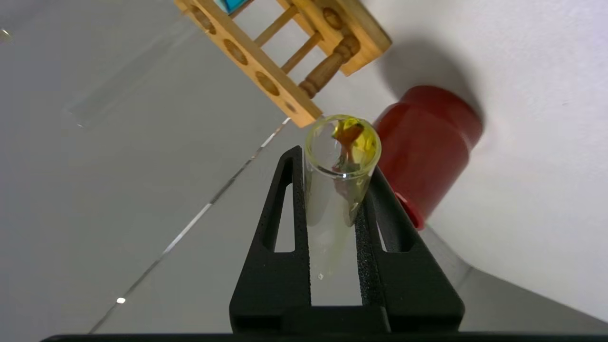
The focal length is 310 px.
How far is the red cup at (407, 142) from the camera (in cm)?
23.1
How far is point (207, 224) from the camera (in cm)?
41.6
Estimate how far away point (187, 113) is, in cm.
40.2
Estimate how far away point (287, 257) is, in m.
0.08
